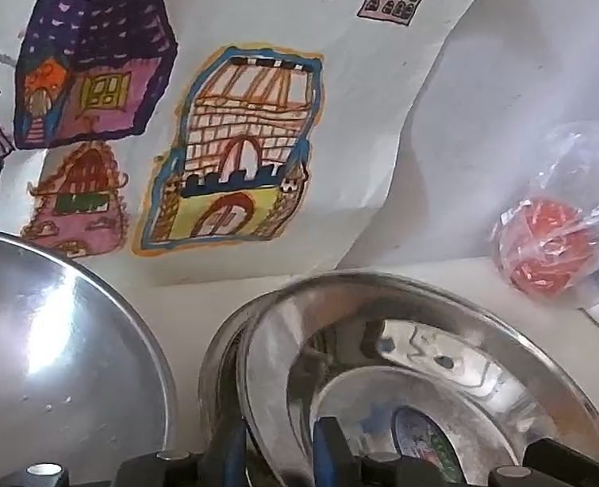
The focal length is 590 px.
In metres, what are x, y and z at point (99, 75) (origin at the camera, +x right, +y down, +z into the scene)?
(-0.070, -0.061, 0.198)

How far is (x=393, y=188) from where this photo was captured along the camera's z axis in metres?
0.35

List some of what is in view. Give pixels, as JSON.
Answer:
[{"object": "shiny steel plate", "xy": [441, 369]}]

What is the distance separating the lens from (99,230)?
23.5cm

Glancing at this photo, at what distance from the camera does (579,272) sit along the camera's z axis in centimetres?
40.1

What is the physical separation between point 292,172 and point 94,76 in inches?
4.42

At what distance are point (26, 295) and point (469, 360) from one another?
0.570 feet

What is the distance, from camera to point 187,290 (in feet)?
0.90

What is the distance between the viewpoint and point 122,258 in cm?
24.9

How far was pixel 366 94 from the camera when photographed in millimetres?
287

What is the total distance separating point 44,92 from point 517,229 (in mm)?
340

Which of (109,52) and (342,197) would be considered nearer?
(109,52)

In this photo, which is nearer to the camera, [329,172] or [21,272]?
[21,272]

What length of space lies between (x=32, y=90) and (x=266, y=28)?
0.315ft

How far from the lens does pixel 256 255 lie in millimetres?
297

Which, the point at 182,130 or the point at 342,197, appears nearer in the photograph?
the point at 182,130

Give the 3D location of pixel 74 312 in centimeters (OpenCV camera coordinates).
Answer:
(-7.0, 2.1, 17.6)

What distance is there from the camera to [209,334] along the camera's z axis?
10.09 inches
